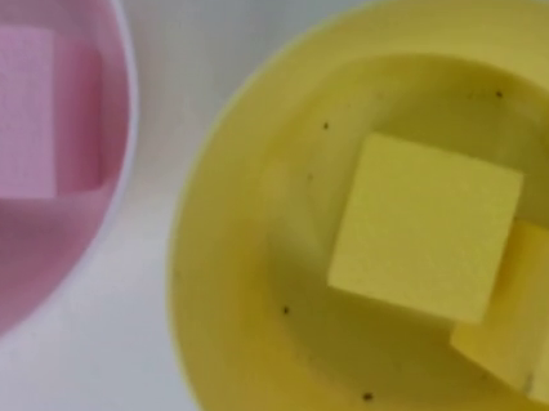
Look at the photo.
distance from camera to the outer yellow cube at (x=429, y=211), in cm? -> I'd say 18.7 centimeters.
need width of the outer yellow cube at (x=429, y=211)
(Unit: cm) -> Approximately 4.0 centimeters.
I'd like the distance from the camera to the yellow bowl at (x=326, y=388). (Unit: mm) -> 215 millimeters from the camera.
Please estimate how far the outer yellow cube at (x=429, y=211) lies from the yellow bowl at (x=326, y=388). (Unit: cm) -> My estimate is 6.3 centimeters.
